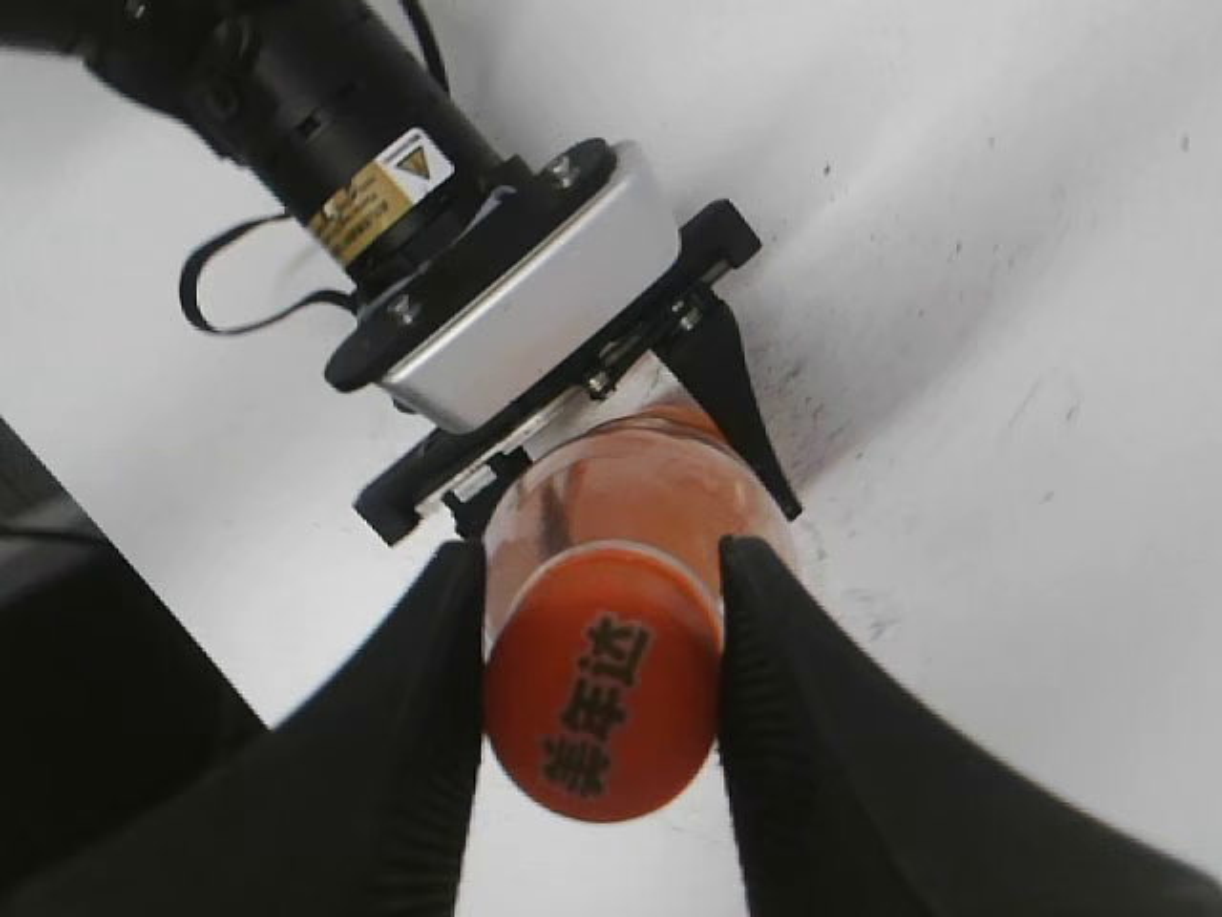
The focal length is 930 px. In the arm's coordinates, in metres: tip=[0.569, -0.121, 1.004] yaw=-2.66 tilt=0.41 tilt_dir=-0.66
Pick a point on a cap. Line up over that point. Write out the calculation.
Cap: at (598, 709)
Spot straight below the gripper: (606, 621)
Gap right in the image ≈ 0.002 m
Gap up in the image ≈ -0.005 m
Image right, in the arm's axes = (cos(yaw), sin(yaw)) = (cos(-2.66), sin(-2.66)) = (-0.886, -0.463)
Image up, in the arm's axes = (-sin(yaw), cos(yaw)) = (0.463, -0.886)
Move = gap right · image right + gap up · image up = 0.002 · (-0.886, -0.463) + (-0.005) · (0.463, -0.886) = (-0.004, 0.004) m
Target = tip + move = (0.569, -0.121) + (-0.004, 0.004) = (0.565, -0.117) m
Distance to move = √((-0.004)² + 0.004²) = 0.006 m
Lined up already (within 0.02 m)? 0.006 < 0.02, so yes
